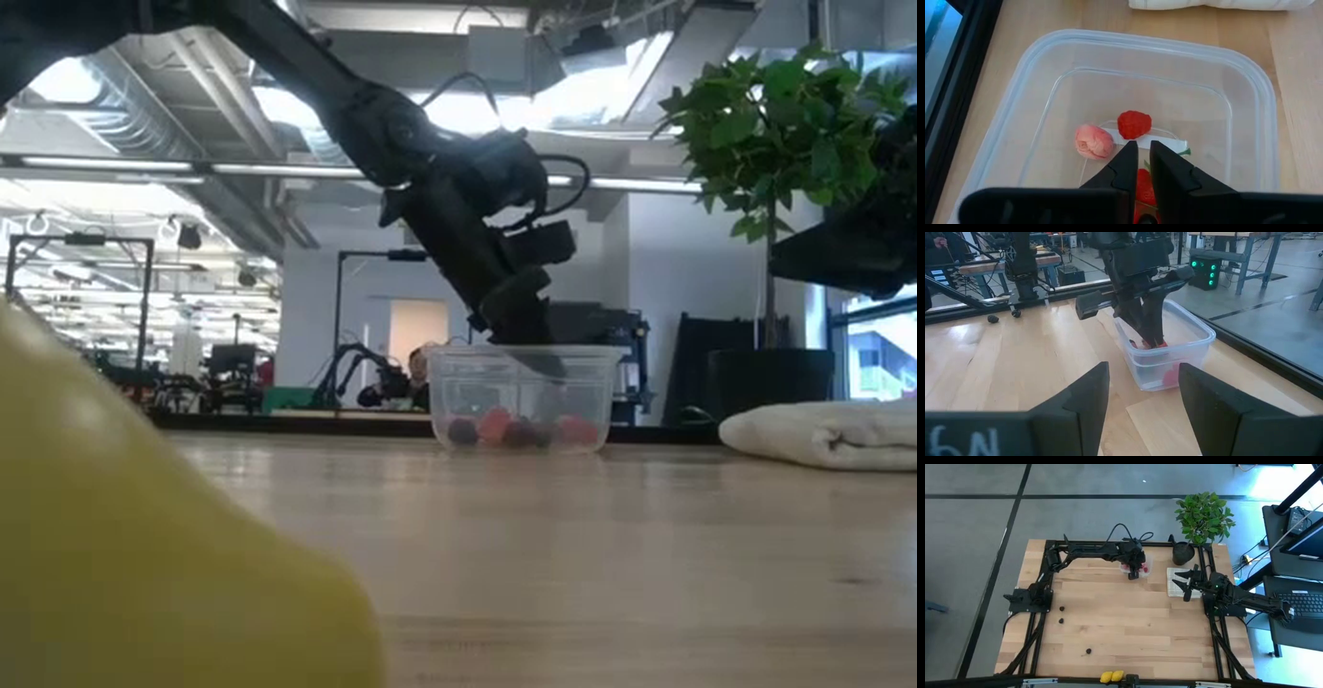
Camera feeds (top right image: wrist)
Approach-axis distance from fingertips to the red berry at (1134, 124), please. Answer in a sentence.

Measured along the approach axis, the fingertips are short of the red berry at (1134, 124) by 5 cm.

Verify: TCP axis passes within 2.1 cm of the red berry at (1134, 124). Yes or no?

Yes

